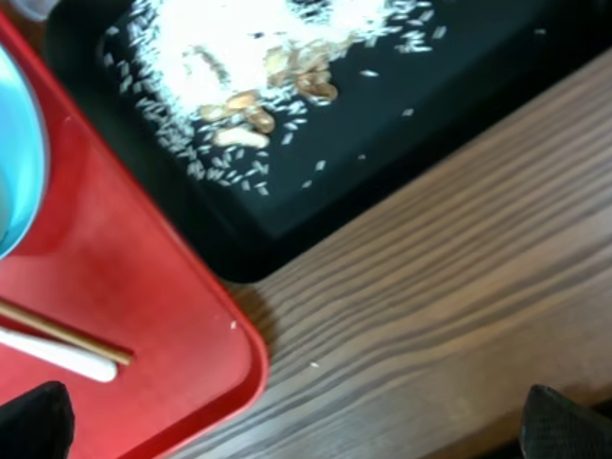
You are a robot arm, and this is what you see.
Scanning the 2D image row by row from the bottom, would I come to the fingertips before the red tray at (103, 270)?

Yes

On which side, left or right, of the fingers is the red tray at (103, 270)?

Left

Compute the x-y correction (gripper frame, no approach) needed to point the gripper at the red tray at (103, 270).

13.9 cm left and 9.1 cm down

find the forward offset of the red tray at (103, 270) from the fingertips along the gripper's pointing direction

22.0 cm

